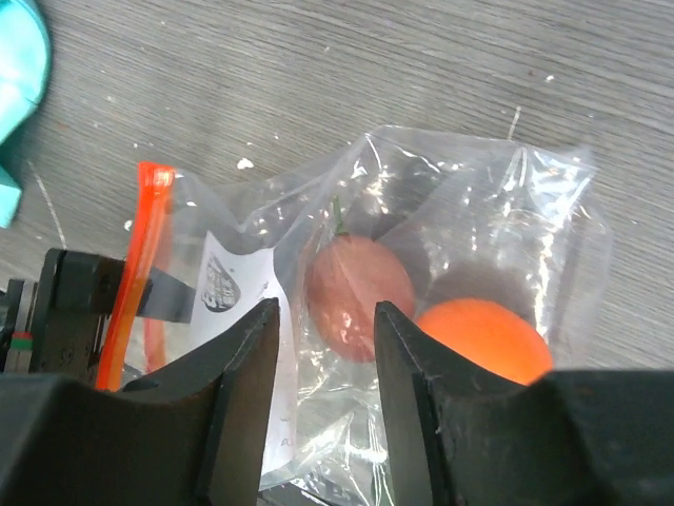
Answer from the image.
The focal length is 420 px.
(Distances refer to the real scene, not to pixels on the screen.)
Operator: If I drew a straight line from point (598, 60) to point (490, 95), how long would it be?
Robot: approx. 4.8 cm
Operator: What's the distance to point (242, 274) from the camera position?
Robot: approx. 16.8 cm
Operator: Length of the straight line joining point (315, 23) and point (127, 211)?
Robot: approx. 18.0 cm
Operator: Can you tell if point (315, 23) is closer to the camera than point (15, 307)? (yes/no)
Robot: no
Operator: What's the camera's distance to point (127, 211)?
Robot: approx. 29.3 cm
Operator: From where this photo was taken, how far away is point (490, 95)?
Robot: approx. 20.5 cm
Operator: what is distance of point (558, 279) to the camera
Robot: approx. 21.8 cm
